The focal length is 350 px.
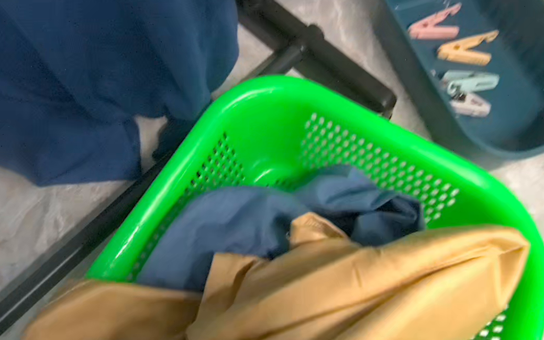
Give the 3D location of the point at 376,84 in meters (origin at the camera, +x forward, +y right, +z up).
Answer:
(0.359, 0.110, 0.084)

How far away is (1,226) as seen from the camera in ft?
1.15

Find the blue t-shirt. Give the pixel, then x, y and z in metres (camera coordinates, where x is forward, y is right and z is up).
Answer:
(234,216), at (0.244, -0.025, -0.029)

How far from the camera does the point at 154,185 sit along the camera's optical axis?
25.6cm

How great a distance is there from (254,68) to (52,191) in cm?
23.6

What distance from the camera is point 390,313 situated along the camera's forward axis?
0.18 meters

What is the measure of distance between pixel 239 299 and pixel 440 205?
0.18 metres

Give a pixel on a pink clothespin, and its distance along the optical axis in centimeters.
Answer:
(430,26), 41.4 centimeters

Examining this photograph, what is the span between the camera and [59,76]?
260 millimetres

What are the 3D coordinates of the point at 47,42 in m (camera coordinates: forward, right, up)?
(0.238, -0.146, 0.079)

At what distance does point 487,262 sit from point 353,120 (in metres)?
0.14

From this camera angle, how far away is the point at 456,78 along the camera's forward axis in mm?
388

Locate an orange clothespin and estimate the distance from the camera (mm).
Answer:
(467,47), 408 mm

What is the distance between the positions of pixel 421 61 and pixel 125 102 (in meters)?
0.28

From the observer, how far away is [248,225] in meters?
0.24

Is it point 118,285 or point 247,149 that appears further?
point 247,149

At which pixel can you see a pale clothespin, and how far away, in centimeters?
(473, 104), 37.3 centimeters

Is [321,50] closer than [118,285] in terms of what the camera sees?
No

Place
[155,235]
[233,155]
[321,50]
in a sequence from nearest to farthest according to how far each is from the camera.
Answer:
1. [155,235]
2. [233,155]
3. [321,50]

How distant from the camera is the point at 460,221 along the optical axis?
0.28 meters

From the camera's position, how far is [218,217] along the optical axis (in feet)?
0.79
